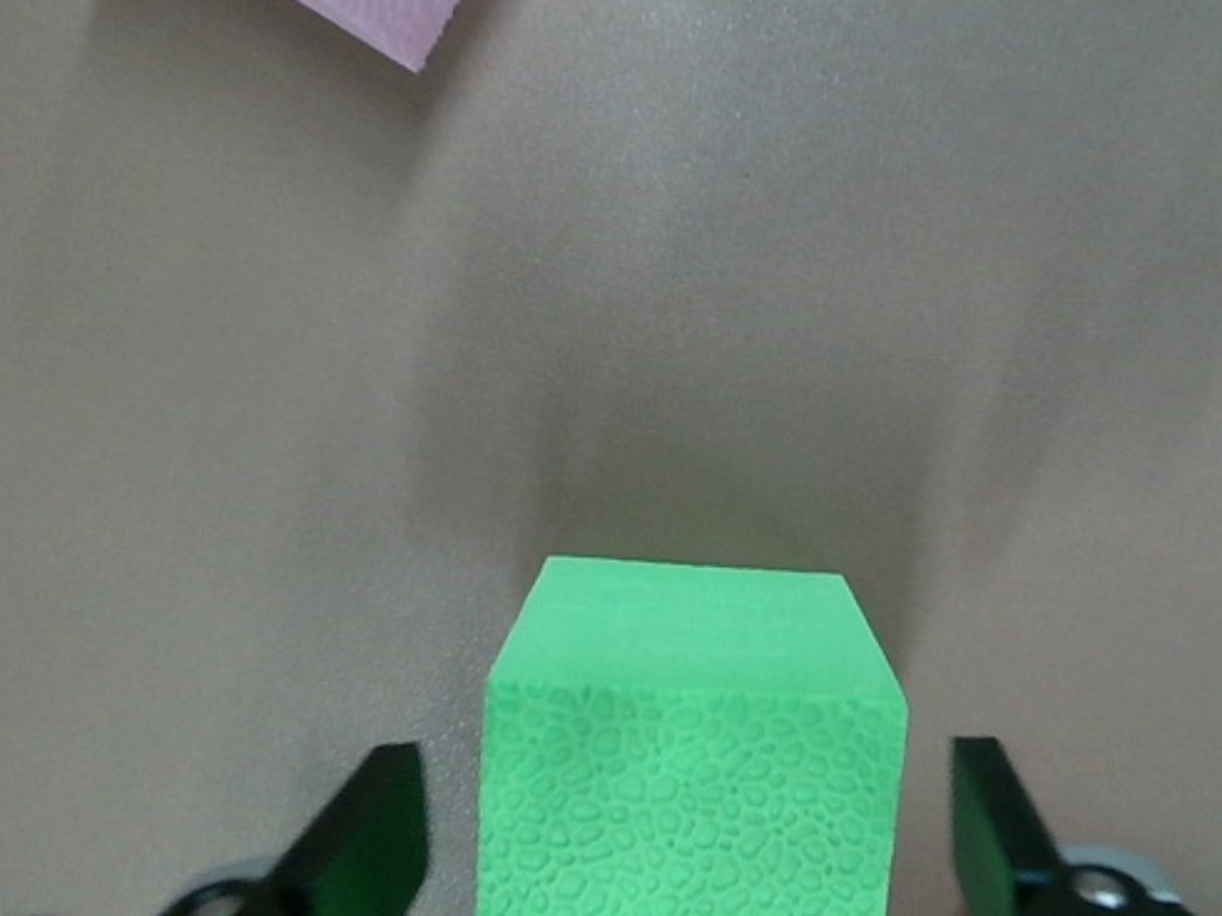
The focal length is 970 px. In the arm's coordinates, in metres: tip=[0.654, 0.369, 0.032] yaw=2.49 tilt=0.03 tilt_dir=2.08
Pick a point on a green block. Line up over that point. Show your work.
Green block: at (693, 785)
Spot straight below the gripper: (688, 763)
Offset right in the picture ≈ 0.001 m
Offset up in the picture ≈ 0.008 m (measured in the arm's xy plane; from this camera angle, the point appears below the landing spot)
Picture right, in the arm's axes = (cos(yaw), sin(yaw)) = (cos(2.49), sin(2.49)) = (-0.795, 0.606)
Picture up, in the arm's axes = (-sin(yaw), cos(yaw)) = (-0.606, -0.795)
Move = offset right × picture right + offset up × picture up = 0.001 × (-0.795, 0.606) + 0.008 × (-0.606, -0.795) = (-0.006, -0.006) m
Goal = tip + move = (0.654, 0.369) + (-0.006, -0.006) = (0.648, 0.363) m
Length of the move = √((-0.006)² + (-0.006)²) = 0.008 m
Lined up already (within 0.02 m)? 0.008 < 0.02, so yes
